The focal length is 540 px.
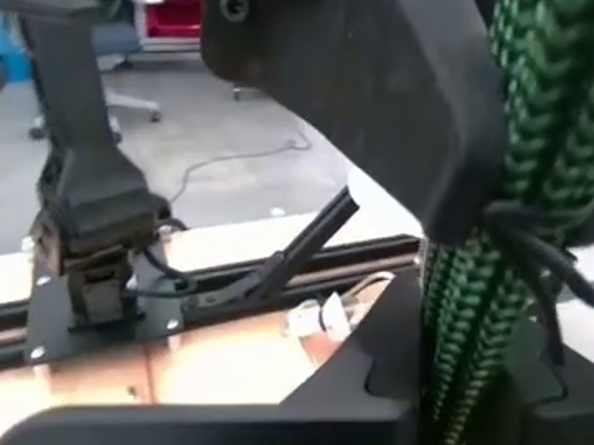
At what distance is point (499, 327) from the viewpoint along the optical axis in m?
0.064

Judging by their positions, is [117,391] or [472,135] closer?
[472,135]

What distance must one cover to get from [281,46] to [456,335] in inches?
2.20

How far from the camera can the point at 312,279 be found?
583mm

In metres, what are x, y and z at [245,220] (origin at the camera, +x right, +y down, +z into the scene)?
(-0.212, -0.011, 2.391)

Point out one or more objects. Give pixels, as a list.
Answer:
- black tie [558, 261]

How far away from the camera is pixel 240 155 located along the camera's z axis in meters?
2.994

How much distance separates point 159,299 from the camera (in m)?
0.546

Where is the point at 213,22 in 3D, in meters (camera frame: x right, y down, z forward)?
(-0.014, -0.036, 0.098)

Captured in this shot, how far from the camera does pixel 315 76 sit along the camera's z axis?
81 millimetres

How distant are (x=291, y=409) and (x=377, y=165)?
0.118 feet

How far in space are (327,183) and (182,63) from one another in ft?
7.568

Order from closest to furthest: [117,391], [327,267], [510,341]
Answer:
[510,341], [117,391], [327,267]

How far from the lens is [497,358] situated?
0.217 ft

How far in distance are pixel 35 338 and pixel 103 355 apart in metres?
0.055

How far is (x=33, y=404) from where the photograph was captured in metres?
0.470

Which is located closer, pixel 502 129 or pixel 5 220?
pixel 502 129

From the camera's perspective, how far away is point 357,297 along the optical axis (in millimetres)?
531
